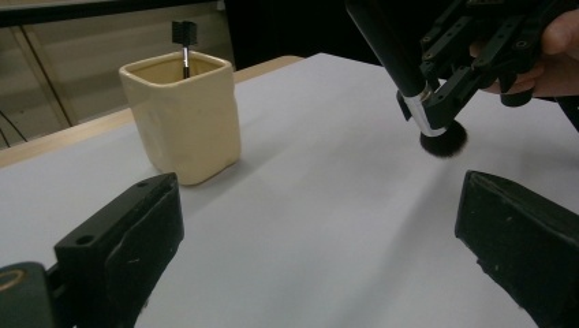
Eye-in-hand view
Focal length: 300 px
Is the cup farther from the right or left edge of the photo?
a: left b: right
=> b: right
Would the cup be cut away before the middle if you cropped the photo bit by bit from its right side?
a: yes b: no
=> b: no
